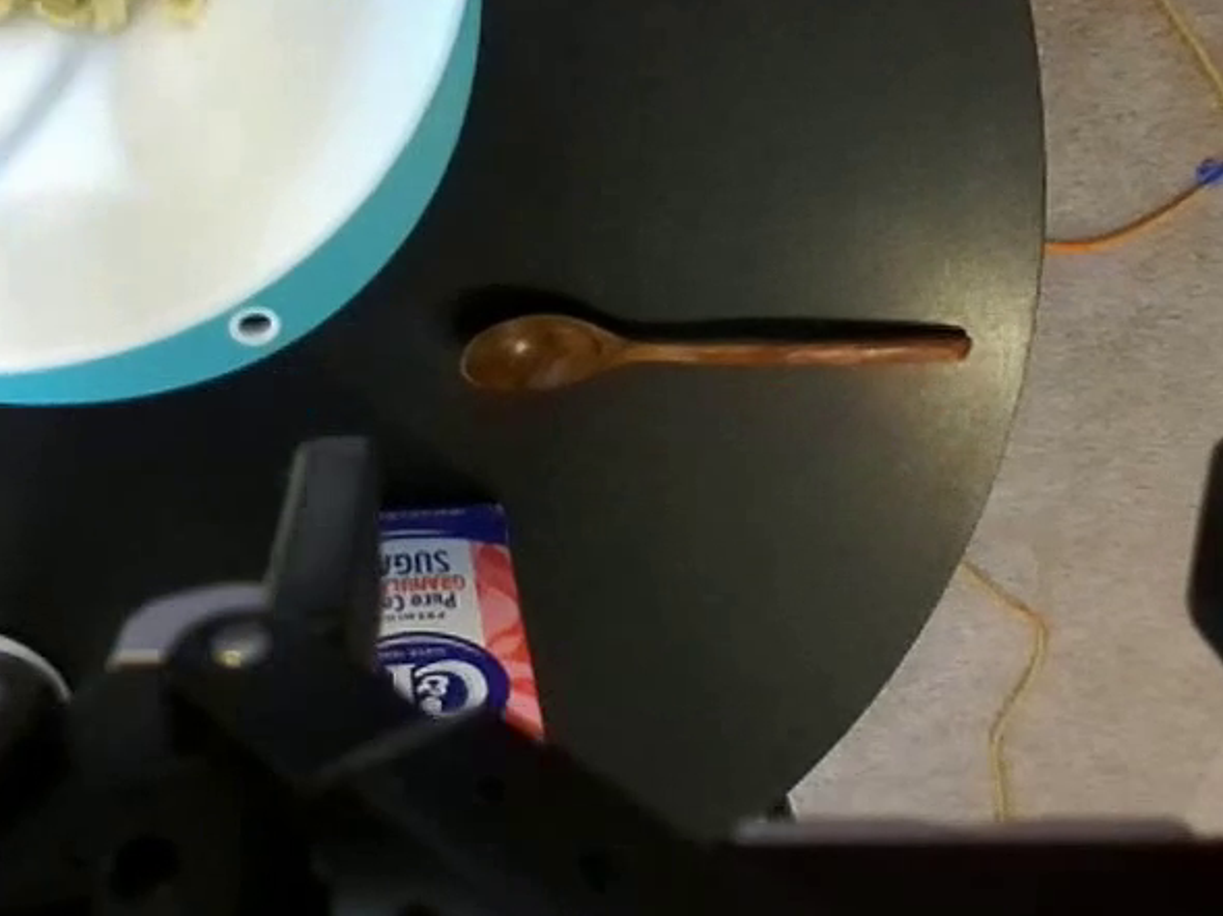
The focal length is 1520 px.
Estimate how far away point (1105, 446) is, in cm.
177.1
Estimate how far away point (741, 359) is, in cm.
67.1
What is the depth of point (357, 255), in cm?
44.5
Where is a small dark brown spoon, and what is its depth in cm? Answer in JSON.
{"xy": [548, 351], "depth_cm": 64.5}
